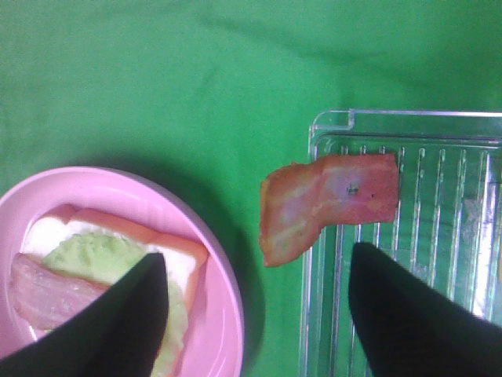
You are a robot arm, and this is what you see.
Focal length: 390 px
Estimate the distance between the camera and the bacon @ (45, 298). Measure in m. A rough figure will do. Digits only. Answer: 0.28
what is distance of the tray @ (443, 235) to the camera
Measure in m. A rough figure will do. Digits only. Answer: 0.24
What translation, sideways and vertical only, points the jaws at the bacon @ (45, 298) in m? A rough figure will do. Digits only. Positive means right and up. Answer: -0.14, -0.11
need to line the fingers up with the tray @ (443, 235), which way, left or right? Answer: right
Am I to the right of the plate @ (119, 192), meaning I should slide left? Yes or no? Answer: yes
